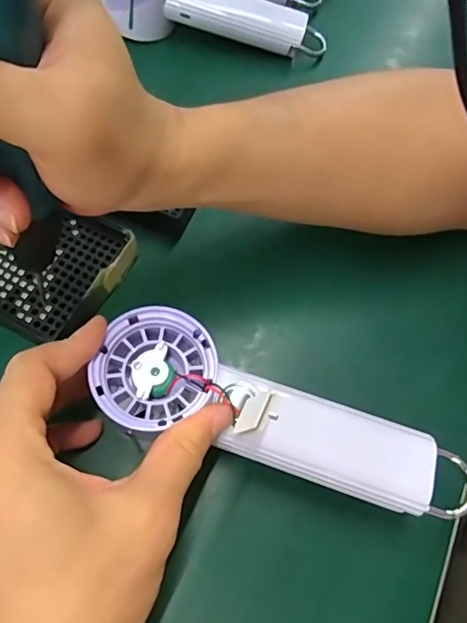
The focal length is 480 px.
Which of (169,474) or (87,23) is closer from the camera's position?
(87,23)

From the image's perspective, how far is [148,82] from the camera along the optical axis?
440 mm

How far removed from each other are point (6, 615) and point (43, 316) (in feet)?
0.537

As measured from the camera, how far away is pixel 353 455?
0.239 meters

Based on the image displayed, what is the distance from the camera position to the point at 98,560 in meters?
0.168

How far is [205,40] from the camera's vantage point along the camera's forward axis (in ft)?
1.354

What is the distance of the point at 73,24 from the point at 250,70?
1.024ft

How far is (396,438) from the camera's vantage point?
0.801 feet

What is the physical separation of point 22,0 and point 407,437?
0.792 feet

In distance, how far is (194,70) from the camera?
17.06 inches

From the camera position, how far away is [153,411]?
0.765ft

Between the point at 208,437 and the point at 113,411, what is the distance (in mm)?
47

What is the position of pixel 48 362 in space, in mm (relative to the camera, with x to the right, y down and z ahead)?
(-81, 22, 204)

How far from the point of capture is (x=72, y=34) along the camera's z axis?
151 mm

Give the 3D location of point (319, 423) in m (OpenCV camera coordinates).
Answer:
(0.042, 0.056, 0.243)

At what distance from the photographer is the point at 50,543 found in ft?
0.536

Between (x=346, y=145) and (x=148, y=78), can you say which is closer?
(x=346, y=145)

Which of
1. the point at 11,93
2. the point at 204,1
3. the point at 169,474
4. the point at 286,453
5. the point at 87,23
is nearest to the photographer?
the point at 11,93

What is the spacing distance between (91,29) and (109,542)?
179 millimetres

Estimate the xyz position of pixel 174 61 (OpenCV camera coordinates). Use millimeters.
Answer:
(-55, -231, 429)

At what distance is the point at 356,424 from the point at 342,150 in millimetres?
137

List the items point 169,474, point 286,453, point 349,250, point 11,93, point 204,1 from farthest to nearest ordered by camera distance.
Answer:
point 204,1, point 349,250, point 286,453, point 169,474, point 11,93

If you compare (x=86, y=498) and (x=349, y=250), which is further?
(x=349, y=250)
